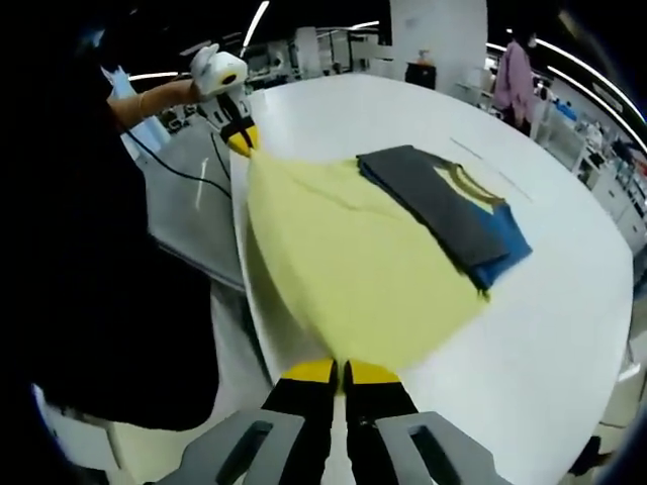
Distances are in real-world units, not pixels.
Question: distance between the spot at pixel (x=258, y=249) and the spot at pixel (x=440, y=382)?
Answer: 281 mm

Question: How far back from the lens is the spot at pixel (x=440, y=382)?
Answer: 168 mm

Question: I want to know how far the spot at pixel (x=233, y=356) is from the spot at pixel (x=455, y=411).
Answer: 251 mm

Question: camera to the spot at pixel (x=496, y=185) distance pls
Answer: 335 mm

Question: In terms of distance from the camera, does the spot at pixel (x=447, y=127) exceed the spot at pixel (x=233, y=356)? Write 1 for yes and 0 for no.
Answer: 1

